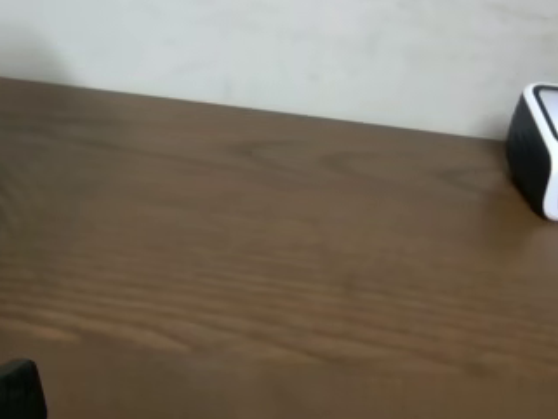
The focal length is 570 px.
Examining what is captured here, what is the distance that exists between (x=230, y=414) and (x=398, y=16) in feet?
1.35

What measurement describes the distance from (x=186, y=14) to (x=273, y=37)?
87mm

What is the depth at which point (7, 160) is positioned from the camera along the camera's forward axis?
1.521 ft

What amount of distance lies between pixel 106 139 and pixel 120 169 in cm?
5.4

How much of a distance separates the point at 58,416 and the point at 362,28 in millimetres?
432

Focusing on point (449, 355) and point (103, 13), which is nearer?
point (449, 355)

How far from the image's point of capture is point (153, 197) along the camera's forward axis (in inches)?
17.51

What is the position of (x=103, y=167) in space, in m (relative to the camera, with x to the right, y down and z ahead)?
(-0.144, -0.035, 0.473)

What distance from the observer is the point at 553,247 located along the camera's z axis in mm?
447

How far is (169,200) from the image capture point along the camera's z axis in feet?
1.46

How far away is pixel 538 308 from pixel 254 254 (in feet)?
0.66

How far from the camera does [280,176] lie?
49.3 centimetres

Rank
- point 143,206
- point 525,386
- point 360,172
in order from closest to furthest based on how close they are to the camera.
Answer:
point 525,386, point 143,206, point 360,172

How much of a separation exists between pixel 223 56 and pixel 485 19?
265 mm

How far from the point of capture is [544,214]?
47.8 centimetres

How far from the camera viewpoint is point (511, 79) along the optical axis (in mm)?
577

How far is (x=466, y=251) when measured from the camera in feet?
1.41

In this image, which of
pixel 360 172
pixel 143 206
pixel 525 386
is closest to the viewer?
pixel 525 386

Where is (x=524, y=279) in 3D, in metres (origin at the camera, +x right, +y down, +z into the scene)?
(0.182, 0.052, 0.409)

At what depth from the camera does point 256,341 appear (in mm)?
335

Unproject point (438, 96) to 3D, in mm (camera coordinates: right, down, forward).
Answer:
(170, -120, 589)

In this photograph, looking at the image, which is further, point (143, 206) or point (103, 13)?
point (103, 13)

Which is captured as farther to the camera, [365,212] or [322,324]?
[365,212]
